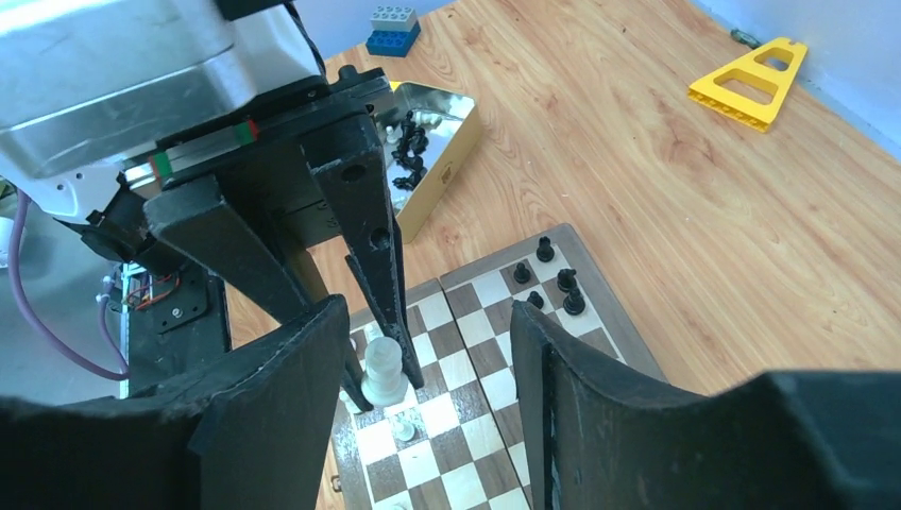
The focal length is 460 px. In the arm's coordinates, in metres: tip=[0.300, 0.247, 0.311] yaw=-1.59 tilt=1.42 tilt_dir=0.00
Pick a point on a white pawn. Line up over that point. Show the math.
White pawn: at (386, 383)
Going straight down, the gripper lands at: (500, 439)
Gap right in the picture ≈ -0.026 m
Gap up in the picture ≈ -0.013 m, ignoring height (the point only appears above the landing spot because of the viewpoint)
Picture right, in the arm's axes = (cos(yaw), sin(yaw)) = (cos(-1.59), sin(-1.59)) = (-0.019, -1.000)
Picture up, in the arm's axes = (-sin(yaw), cos(yaw)) = (1.000, -0.019)
Move = gap right * picture right + gap up * picture up = -0.026 * (-0.019, -1.000) + (-0.013) * (1.000, -0.019) = (-0.013, 0.026) m
Goal = tip + move = (0.300, 0.247) + (-0.013, 0.026) = (0.287, 0.273) m
Distance to move = sqrt((-0.013)^2 + 0.026^2) = 0.029 m
Already lined up (within 0.02 m)? 0.029 >= 0.02, so no
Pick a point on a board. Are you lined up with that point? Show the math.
Board: at (458, 468)
Going straight down, the gripper lands at: (500, 439)
Gap right in the picture ≈ -0.036 m
Gap up in the picture ≈ -0.022 m
Picture right, in the arm's axes = (cos(yaw), sin(yaw)) = (cos(-1.59), sin(-1.59)) = (-0.019, -1.000)
Picture up, in the arm's axes = (-sin(yaw), cos(yaw)) = (1.000, -0.019)
Move = gap right * picture right + gap up * picture up = -0.036 * (-0.019, -1.000) + (-0.022) * (1.000, -0.019) = (-0.021, 0.036) m
Goal = tip + move = (0.300, 0.247) + (-0.021, 0.036) = (0.279, 0.283) m
Distance to move = sqrt((-0.021)^2 + 0.036^2) = 0.042 m
Lined up (within 0.02 m)? 0.042 >= 0.02, so no
